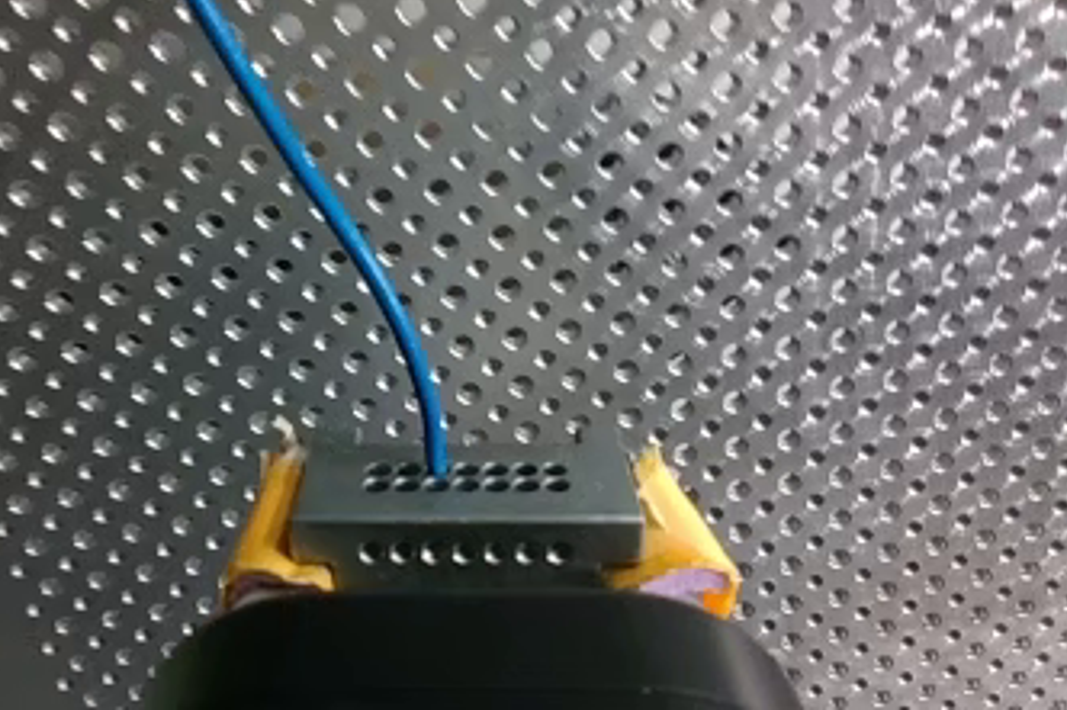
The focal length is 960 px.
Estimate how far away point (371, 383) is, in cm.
36.5
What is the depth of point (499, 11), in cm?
31.4
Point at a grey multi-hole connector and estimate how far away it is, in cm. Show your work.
Position in the image: (528, 515)
Opposite edges: (297, 514), (641, 514)
Apparent span = 641 − 297 = 344 px
Actual span ≈ 4.0 cm
Depth = focal length × actual span ÷ apparent span = 960 × 4.0 ÷ 344 = 11.2 cm
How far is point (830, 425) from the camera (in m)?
0.377
